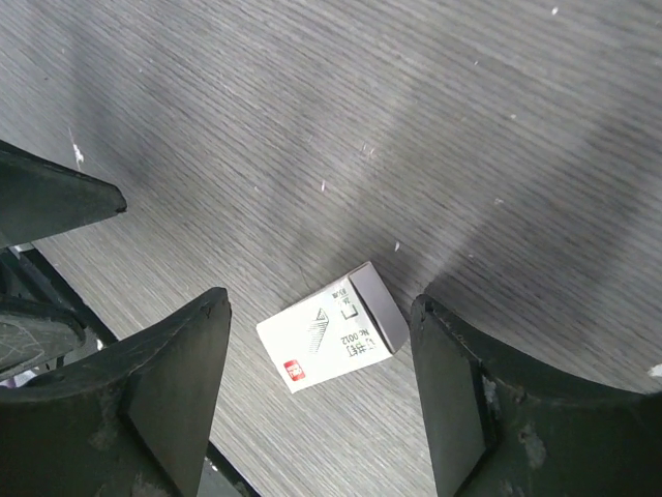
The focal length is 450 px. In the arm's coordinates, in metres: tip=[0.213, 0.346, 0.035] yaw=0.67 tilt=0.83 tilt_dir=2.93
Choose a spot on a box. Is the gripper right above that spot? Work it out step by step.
Box: pixel (341, 330)
Spot straight below the gripper: (331, 293)
Gap right in the picture ≈ 0.006 m
Gap up in the picture ≈ -0.012 m
Picture right, in the arm's axes = (cos(yaw), sin(yaw)) = (cos(0.67), sin(0.67)) = (0.784, 0.621)
Picture up, in the arm's axes = (-sin(yaw), cos(yaw)) = (-0.621, 0.784)
Move = gap right · picture right + gap up · picture up = 0.006 · (0.784, 0.621) + (-0.012) · (-0.621, 0.784) = (0.012, -0.006) m
Target = tip + move = (0.213, 0.346) + (0.012, -0.006) = (0.225, 0.340) m
Distance to move = √(0.012² + (-0.006)²) = 0.013 m
Lined up (within 0.02 m)? 0.013 < 0.02, so yes
